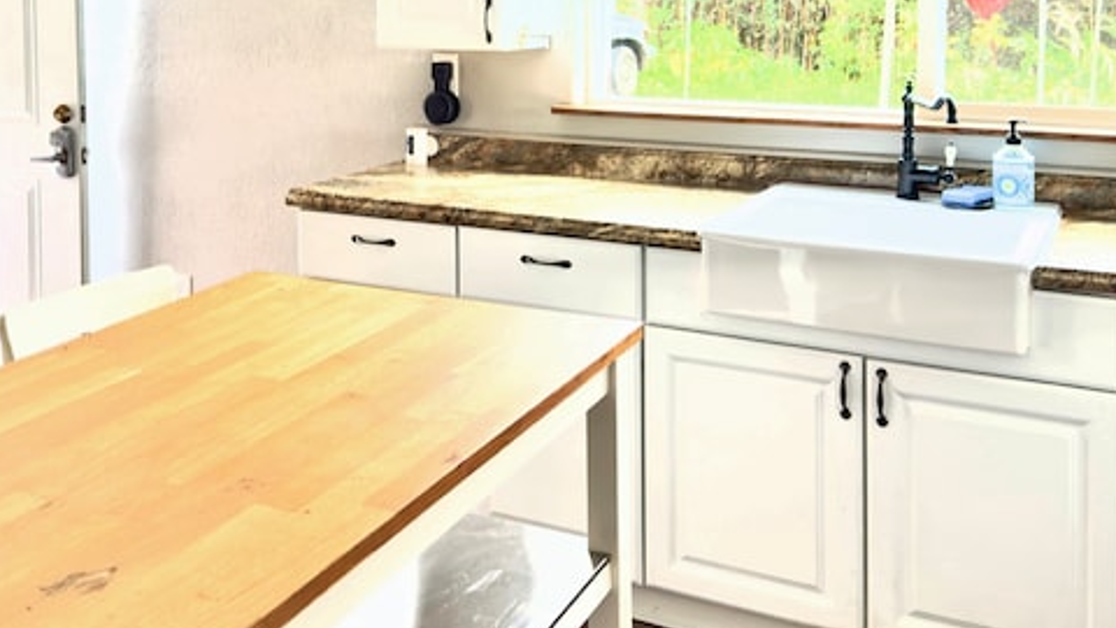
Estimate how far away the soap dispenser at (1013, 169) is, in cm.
292.4
